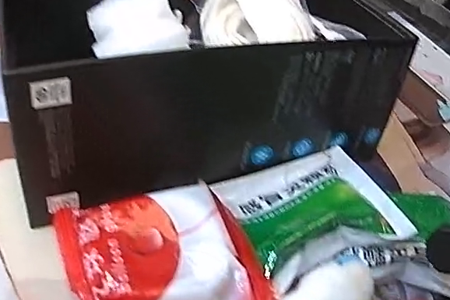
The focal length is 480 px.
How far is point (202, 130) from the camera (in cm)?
18.4
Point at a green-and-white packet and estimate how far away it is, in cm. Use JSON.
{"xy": [318, 205], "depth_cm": 18.7}
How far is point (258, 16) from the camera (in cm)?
21.4
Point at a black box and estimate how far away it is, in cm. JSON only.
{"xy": [200, 120], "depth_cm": 18.0}
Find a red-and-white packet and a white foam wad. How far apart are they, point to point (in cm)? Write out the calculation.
Red-and-white packet: at (163, 268), depth ≈ 15.7 cm
White foam wad: at (135, 25), depth ≈ 20.1 cm
Offset in the image plane ≈ 9.7 cm
Depth offset = 20.1 − 15.7 = 4.4 cm
Distance = √(offset in the image plane² + depth offset²) = √(9.7² + 4.4²) = 10.7 cm
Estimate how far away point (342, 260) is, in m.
0.16
